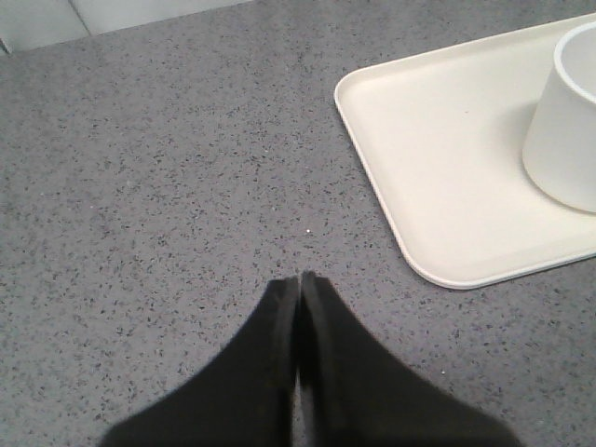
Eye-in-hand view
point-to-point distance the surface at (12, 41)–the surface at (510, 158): 20 inches.
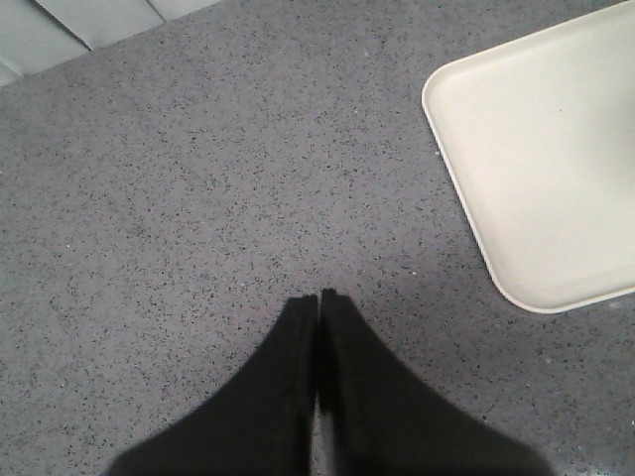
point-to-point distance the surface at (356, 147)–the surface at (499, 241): 6 inches.
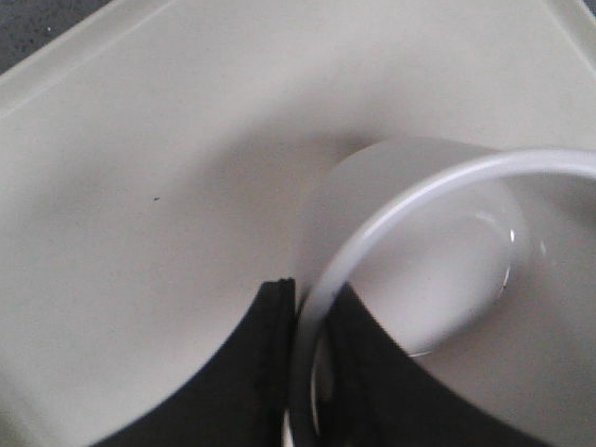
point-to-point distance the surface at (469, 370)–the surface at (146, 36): 7 inches.
